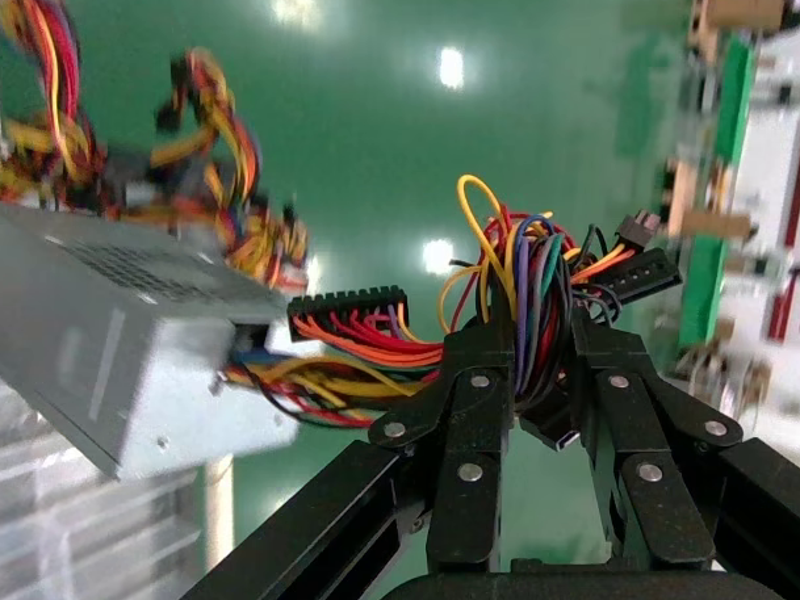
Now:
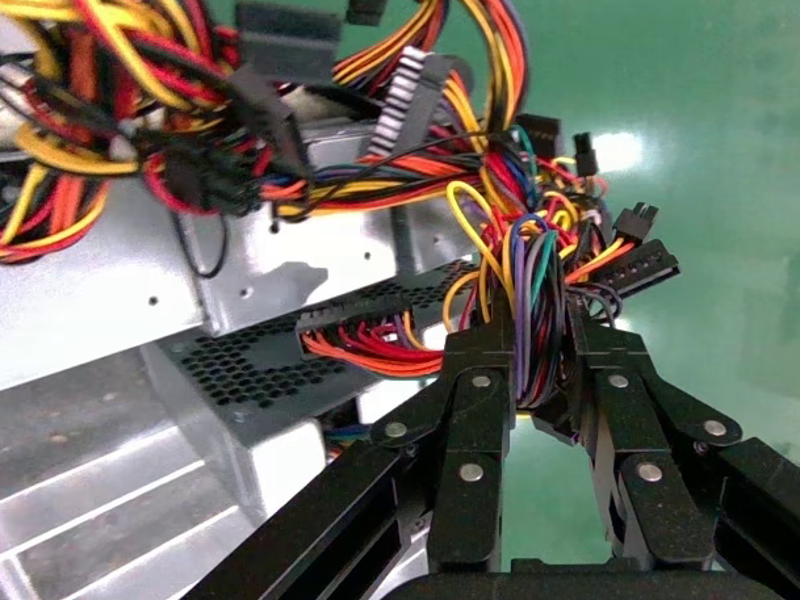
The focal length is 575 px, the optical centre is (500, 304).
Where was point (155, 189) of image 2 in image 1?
[58, 195]
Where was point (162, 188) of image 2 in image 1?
[61, 195]
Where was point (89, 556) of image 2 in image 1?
out of view
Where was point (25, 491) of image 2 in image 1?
out of view
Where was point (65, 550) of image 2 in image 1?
out of view
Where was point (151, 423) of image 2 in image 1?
out of view
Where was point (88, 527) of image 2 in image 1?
out of view
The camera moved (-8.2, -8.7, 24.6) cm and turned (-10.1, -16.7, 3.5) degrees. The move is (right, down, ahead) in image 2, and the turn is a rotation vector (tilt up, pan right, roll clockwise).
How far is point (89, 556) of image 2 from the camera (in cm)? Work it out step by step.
Match in image 1: out of view, so can't triangulate
Estimated depth ≈ 32.7 cm
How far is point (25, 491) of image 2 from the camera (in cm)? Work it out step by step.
Match in image 1: out of view, so can't triangulate
Estimated depth ≈ 29.8 cm
